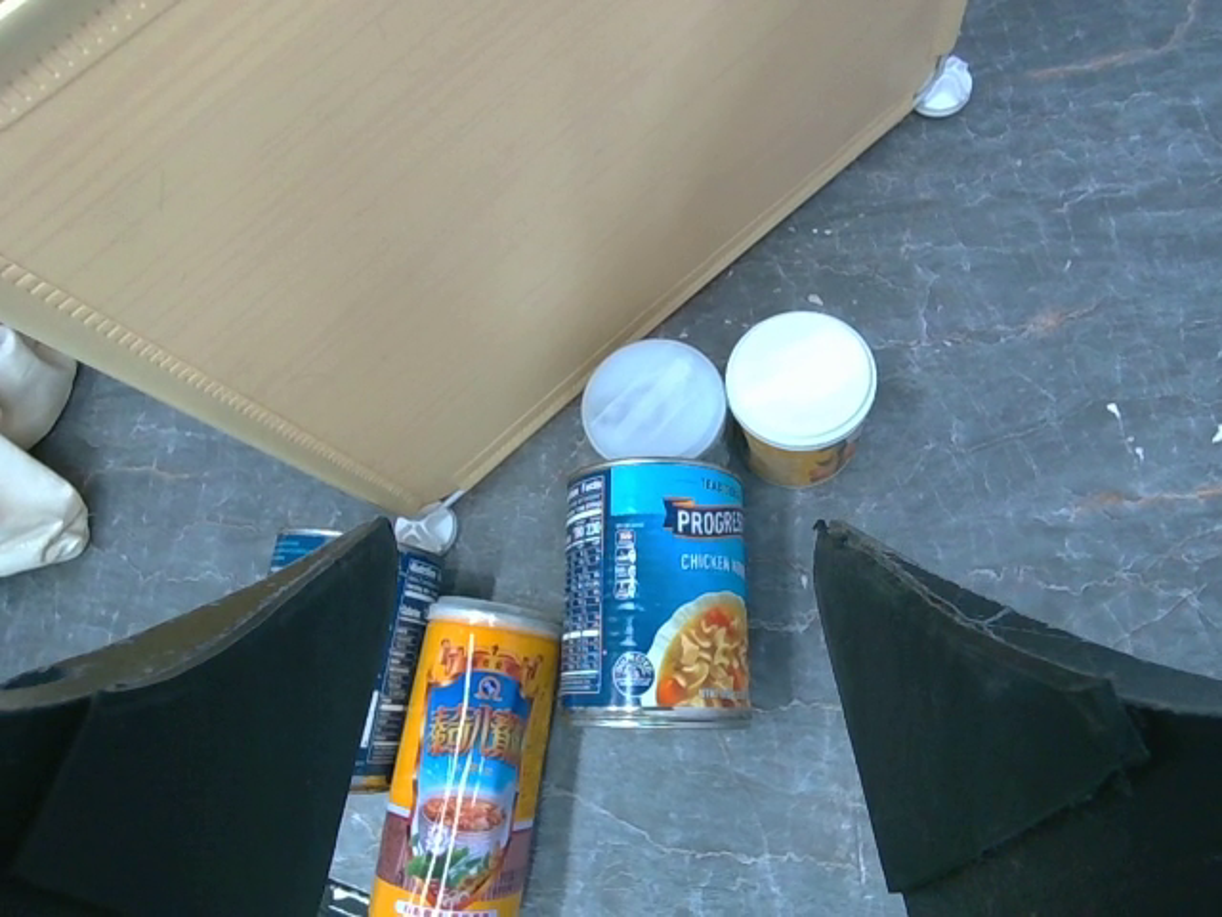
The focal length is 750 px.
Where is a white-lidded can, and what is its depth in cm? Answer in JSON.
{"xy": [799, 373], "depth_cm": 33.4}
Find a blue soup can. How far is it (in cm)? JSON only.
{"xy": [655, 549], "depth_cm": 31.1}
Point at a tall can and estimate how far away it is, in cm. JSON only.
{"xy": [468, 768], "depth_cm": 31.6}
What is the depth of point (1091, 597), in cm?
34.7
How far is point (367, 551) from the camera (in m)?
0.134
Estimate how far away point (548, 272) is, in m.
0.322
